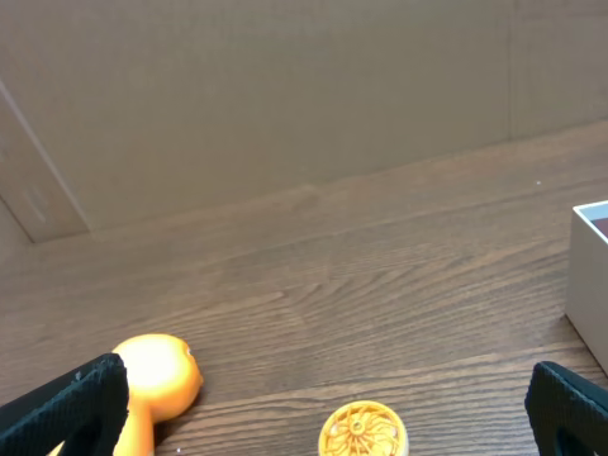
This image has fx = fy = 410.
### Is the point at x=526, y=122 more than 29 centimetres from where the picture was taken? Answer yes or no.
yes

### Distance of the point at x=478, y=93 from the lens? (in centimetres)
53.7 centimetres

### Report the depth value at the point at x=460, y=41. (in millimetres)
506 millimetres

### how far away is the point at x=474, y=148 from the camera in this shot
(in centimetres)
57.5 centimetres

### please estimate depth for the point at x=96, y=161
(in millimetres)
609 millimetres

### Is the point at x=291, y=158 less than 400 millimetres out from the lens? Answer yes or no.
no

